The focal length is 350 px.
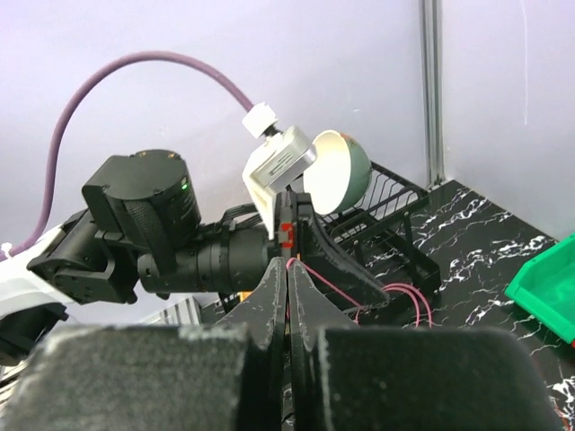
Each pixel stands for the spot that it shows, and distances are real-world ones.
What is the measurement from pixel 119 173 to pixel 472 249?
0.73m

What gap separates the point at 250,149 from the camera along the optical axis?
2.407 feet

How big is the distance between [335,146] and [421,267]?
0.31m

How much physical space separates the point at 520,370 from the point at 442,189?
0.96 metres

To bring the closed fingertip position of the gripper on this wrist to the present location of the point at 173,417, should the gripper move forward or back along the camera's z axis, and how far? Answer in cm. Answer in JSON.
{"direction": "back", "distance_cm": 11.7}

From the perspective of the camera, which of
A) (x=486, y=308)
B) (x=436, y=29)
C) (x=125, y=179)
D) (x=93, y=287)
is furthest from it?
(x=436, y=29)

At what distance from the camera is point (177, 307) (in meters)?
0.87

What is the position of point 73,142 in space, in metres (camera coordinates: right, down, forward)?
(-0.378, -0.134, 0.605)

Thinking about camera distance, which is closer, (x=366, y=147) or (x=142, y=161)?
(x=142, y=161)

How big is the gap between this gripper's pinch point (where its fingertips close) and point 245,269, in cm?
12.6

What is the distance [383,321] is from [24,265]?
0.56 metres

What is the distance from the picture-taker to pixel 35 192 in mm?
629

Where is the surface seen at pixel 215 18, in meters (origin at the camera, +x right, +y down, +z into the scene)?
(-0.127, -0.337, 0.585)

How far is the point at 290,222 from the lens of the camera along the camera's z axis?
0.819ft

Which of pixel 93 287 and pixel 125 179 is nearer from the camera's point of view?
pixel 125 179

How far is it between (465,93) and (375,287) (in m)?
0.63

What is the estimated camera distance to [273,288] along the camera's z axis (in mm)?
107

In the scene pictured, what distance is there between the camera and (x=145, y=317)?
86.9cm

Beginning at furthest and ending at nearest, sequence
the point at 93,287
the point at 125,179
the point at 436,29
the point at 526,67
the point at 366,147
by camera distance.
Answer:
1. the point at 366,147
2. the point at 436,29
3. the point at 526,67
4. the point at 93,287
5. the point at 125,179

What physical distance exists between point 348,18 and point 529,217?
56.2 centimetres

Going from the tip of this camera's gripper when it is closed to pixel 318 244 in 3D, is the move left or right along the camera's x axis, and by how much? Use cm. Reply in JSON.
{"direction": "right", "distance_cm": 2.3}

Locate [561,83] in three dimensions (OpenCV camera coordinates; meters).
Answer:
(0.428, -0.216, 0.552)

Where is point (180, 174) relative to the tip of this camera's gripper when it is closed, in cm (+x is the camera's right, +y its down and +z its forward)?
(-7.2, -4.9, 8.3)

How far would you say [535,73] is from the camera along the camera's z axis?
583 mm

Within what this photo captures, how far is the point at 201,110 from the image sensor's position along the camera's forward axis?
0.66 metres

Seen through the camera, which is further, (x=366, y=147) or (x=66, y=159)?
(x=366, y=147)

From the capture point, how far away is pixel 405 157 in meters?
0.91
